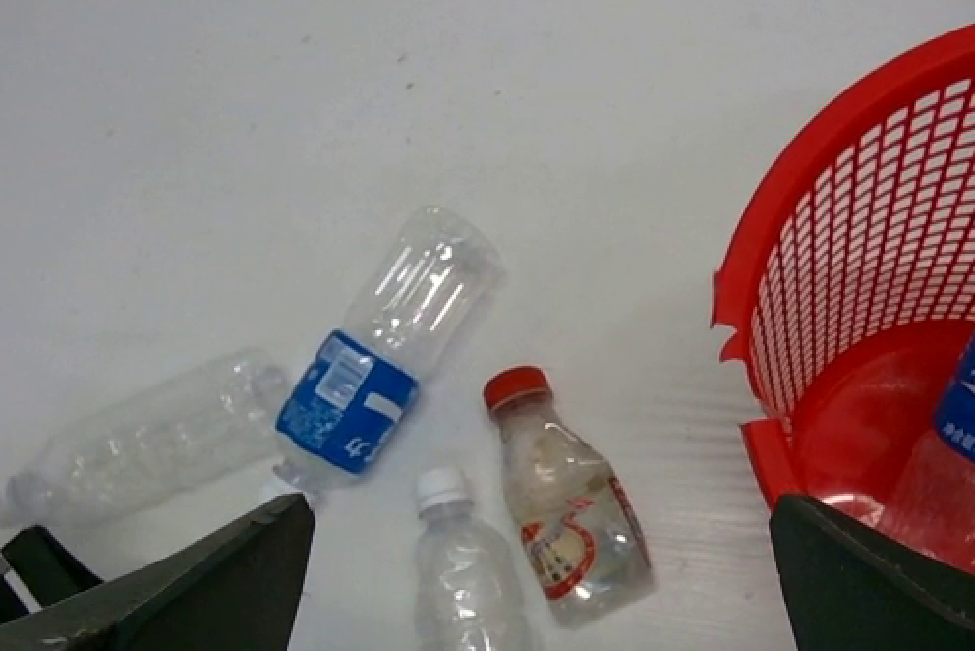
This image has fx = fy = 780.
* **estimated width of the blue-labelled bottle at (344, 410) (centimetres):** 5.9
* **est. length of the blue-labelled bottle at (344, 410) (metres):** 0.195
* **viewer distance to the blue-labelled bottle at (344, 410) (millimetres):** 441
